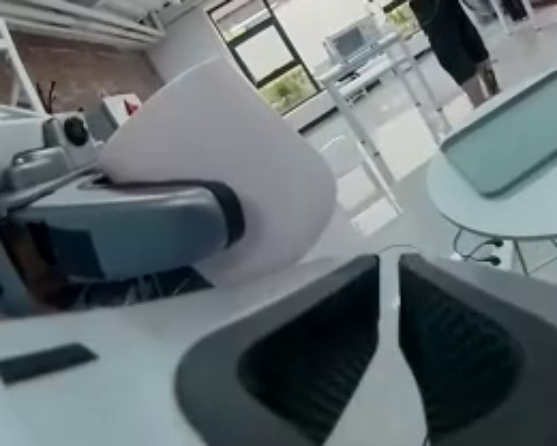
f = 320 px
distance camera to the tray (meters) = 0.37
